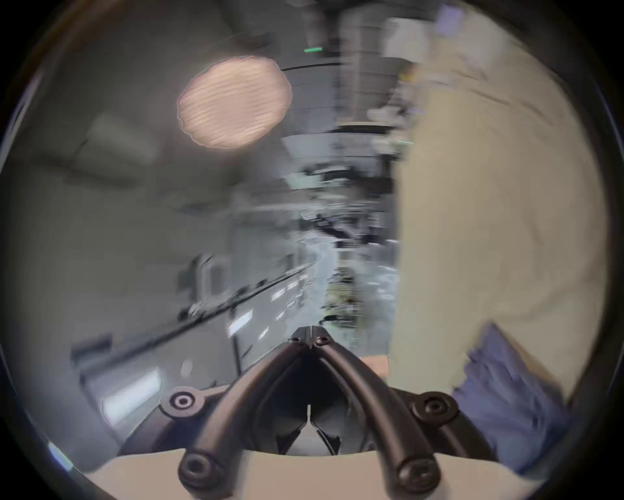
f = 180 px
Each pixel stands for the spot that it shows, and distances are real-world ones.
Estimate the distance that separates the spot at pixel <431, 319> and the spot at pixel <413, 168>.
76.2 cm.
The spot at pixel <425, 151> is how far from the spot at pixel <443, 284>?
57.6 cm.
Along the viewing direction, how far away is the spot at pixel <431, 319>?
66.6 cm.
